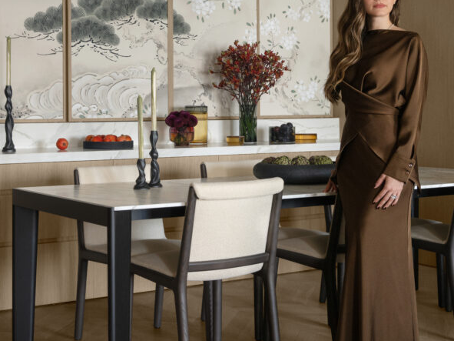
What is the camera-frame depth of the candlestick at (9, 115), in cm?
507.7
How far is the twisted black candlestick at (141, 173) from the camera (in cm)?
416.8
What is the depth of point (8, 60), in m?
5.066
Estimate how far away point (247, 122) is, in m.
6.308
